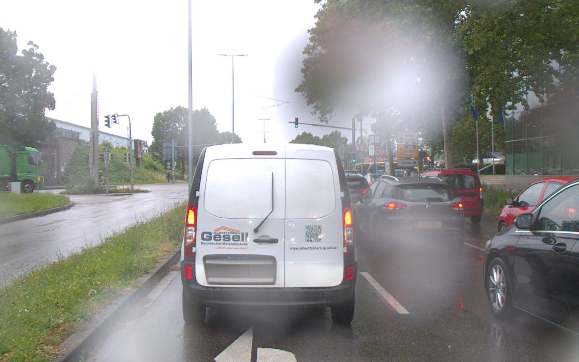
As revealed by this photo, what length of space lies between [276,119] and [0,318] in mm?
2962

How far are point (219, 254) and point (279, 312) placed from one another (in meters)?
0.76

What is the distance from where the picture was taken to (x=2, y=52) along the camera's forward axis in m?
31.1

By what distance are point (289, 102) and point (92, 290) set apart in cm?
314

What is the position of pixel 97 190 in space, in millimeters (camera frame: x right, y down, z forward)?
(-15480, 754, 51584)

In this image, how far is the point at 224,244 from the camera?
593 centimetres

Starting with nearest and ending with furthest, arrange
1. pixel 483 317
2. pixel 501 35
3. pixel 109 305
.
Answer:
pixel 109 305 < pixel 483 317 < pixel 501 35

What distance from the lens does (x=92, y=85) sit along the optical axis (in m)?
51.8

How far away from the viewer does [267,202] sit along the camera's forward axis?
6.01 m

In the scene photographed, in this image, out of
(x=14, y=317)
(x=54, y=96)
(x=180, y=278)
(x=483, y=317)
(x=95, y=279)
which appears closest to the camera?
(x=14, y=317)

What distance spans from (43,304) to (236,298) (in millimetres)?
2015

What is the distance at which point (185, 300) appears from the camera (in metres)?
5.89

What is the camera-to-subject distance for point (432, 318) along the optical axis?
11881 mm

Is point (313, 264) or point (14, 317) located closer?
point (14, 317)

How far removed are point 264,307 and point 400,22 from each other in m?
12.7

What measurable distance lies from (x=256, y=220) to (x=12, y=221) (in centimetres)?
2068

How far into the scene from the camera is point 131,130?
54.2 m

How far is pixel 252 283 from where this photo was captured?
235 inches

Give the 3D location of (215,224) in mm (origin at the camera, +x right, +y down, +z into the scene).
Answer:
(-692, 390, 6019)

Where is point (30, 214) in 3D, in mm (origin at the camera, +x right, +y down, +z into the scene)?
(-10620, 1305, 26317)

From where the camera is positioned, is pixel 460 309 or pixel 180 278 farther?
pixel 460 309

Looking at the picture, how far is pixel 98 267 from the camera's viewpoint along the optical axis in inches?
326

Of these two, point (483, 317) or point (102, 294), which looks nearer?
point (102, 294)
